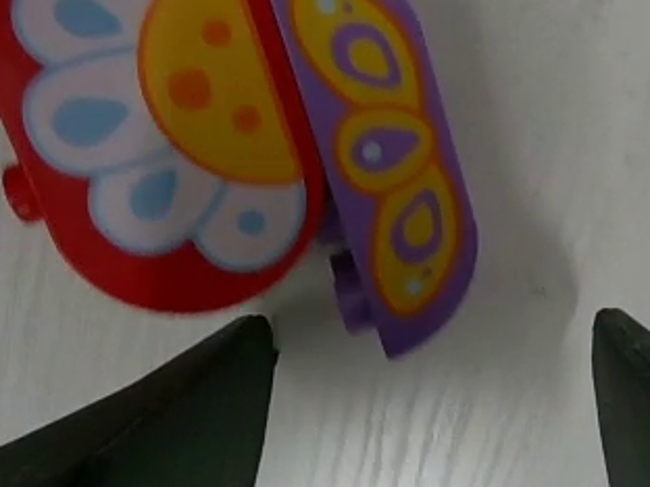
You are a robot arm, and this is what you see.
Between pixel (488, 379) and pixel (203, 184), the object deeper in the scene is pixel (488, 379).
Pixel (501, 184) and pixel (138, 111) sit about 0.069 metres from each other.
Pixel (501, 184) has a depth from the camera of 0.152 metres.
Relative to the camera, pixel (430, 132) sits at a depth of 0.121 metres.
The z-distance from the camera to pixel (194, 136) is 0.114 metres.
Between pixel (194, 136) and pixel (488, 379), the distance is 0.080 metres.
